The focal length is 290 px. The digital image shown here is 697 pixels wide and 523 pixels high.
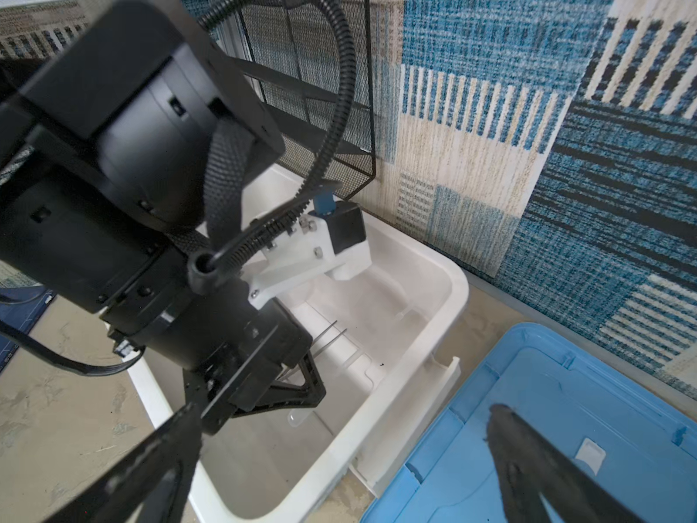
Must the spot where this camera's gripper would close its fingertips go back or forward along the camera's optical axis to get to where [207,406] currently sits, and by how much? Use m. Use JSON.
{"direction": "forward", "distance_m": 0.049}

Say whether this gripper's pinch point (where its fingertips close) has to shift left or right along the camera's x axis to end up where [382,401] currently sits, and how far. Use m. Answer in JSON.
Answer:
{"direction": "right", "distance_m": 0.024}

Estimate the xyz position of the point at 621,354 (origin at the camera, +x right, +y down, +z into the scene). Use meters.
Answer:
(0.361, 0.115, 0.394)

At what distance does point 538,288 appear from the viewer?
1.417 ft

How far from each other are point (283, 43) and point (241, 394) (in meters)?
0.60

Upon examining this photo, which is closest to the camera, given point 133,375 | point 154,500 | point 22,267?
point 154,500

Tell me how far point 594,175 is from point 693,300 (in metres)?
0.16

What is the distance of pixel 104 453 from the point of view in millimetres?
335

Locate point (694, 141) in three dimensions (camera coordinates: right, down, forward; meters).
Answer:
(0.300, -0.097, 0.257)

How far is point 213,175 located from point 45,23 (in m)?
0.62

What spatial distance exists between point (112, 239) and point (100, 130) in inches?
1.69

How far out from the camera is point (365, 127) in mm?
491

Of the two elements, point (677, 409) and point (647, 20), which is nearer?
point (647, 20)

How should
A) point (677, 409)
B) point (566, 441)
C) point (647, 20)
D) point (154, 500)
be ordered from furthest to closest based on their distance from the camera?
point (677, 409) > point (566, 441) > point (647, 20) > point (154, 500)

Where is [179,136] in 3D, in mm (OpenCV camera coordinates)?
(-58, -40, 100)

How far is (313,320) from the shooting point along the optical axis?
1.403ft

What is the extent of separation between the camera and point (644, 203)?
0.991 ft

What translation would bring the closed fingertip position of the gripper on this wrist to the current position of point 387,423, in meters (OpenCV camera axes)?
(0.026, 0.046, 0.092)

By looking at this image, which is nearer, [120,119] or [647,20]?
[120,119]

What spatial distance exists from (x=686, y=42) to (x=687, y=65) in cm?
1.6

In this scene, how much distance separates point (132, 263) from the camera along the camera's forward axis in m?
0.13

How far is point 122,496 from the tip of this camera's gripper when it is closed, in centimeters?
5.6

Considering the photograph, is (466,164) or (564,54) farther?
(466,164)

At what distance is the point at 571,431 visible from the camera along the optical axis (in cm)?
31.9

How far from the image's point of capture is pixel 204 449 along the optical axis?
0.33 m

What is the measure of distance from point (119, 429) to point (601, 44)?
630 millimetres

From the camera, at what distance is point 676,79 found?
24.5 cm
